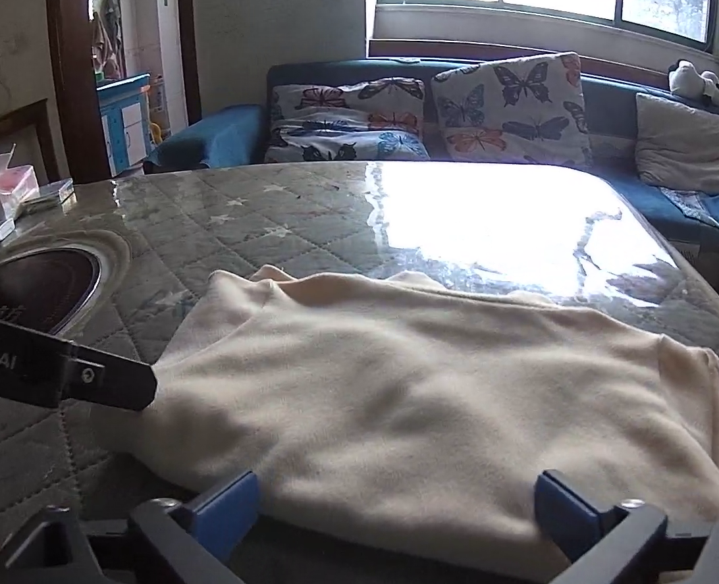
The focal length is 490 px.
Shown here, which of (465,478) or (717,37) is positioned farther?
(717,37)

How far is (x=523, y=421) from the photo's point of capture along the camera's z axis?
18.2 centimetres

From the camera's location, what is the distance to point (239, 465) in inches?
6.63

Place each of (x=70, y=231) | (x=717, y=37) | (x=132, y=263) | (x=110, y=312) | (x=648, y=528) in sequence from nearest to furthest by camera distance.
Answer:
(x=648, y=528) < (x=110, y=312) < (x=132, y=263) < (x=70, y=231) < (x=717, y=37)

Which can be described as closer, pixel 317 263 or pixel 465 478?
pixel 465 478

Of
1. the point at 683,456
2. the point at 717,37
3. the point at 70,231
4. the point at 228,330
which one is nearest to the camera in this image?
the point at 683,456

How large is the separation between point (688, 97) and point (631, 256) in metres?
2.136

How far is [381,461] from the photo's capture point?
16.9cm

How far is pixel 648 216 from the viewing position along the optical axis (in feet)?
4.516

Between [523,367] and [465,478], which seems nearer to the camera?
[465,478]

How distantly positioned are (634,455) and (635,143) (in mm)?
2123

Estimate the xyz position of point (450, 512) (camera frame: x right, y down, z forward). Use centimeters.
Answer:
(2.9, 7.2, 14.6)

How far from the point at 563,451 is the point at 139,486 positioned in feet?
0.583

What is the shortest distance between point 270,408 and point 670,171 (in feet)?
6.724

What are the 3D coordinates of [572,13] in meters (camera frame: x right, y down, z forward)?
(1.196, -1.700, 2.348)

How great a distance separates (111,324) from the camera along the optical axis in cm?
30.1

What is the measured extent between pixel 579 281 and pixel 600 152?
1.873 meters

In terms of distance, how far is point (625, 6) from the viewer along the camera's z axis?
7.429 feet

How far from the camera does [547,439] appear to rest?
0.568 feet

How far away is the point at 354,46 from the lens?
78.45 inches

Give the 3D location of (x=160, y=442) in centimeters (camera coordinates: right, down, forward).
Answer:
(-8.1, 5.8, 17.7)

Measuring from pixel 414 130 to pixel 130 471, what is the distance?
185.9cm

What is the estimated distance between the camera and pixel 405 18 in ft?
7.828
